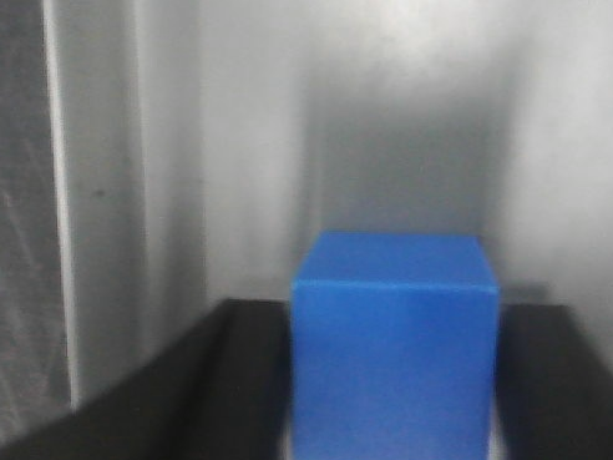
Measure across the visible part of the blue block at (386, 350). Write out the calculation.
True span: about 3.5 cm
Edge pixels: (293, 348), (495, 354)
Apparent span = sqrt((495 - 293)^2 + (354 - 348)^2) = 202 px
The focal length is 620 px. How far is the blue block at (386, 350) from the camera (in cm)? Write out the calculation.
Distance = focal length * true span / apparent span = 620 * 3.5 / 202 = 10.7 cm
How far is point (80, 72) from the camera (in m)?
0.123
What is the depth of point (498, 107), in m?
0.126
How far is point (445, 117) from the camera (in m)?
0.127
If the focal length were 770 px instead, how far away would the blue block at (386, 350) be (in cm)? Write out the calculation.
Distance = focal length * true span / apparent span = 770 * 3.5 / 202 = 13.3 cm
